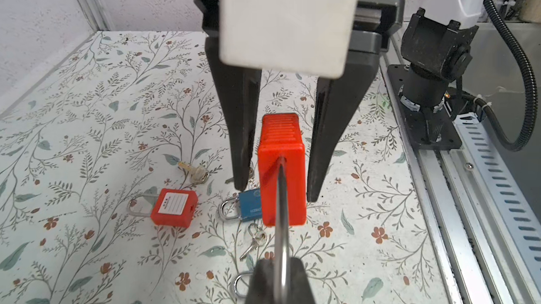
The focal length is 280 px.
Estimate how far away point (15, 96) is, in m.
0.557
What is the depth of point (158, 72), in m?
0.592
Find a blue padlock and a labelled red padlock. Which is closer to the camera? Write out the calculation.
Blue padlock: pixel (253, 207), depth ≈ 34.7 cm
Labelled red padlock: pixel (289, 152), depth ≈ 11.4 cm
Compare the depths: 11.4 < 34.7
Answer: labelled red padlock
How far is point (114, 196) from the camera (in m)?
0.385
